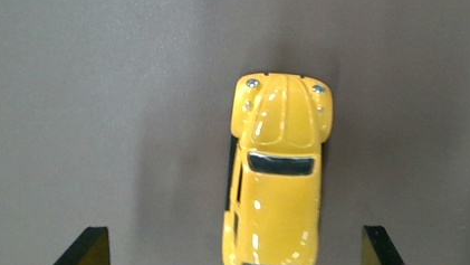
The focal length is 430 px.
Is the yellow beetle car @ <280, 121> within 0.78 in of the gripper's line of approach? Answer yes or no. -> No.
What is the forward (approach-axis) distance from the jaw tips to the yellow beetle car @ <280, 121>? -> Around 28 mm forward.
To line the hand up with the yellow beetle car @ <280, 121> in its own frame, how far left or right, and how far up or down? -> Move the gripper 18 mm right and 38 mm up.
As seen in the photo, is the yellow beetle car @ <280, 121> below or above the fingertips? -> The yellow beetle car @ <280, 121> appears above the fingertips in the photo.
